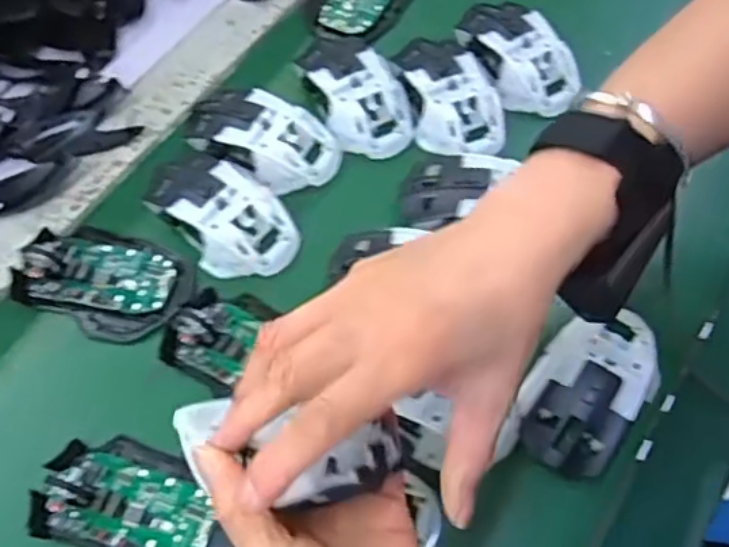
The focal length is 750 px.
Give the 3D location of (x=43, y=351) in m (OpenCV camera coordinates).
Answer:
(-0.207, 0.050, 0.498)

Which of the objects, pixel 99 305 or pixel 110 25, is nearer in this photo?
pixel 99 305

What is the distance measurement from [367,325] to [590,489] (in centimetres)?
23.1

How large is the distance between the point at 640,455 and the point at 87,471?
0.329 m

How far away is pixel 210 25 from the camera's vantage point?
0.627 meters

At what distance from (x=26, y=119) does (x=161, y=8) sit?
0.484 feet

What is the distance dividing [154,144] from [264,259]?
0.144m

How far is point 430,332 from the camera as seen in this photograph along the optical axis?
0.901ft

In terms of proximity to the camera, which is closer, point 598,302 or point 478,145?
point 598,302

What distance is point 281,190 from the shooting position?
543 millimetres

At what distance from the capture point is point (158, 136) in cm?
57.7

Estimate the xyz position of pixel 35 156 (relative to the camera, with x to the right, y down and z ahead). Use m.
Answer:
(-0.241, -0.086, 0.565)

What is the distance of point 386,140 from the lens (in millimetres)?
550

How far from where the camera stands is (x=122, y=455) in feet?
1.497

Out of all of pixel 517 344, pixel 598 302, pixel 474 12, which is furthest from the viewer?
pixel 474 12

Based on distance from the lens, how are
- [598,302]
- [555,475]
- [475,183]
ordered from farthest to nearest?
[475,183] > [555,475] > [598,302]

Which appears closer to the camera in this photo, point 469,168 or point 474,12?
point 469,168

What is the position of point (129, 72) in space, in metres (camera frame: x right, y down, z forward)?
(-0.186, -0.159, 0.608)

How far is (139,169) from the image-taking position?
571 millimetres

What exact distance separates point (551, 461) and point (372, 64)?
307mm

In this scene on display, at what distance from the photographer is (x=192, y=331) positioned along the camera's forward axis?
485 millimetres

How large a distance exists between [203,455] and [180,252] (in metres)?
0.240

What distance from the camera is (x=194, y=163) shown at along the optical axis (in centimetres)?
53.6
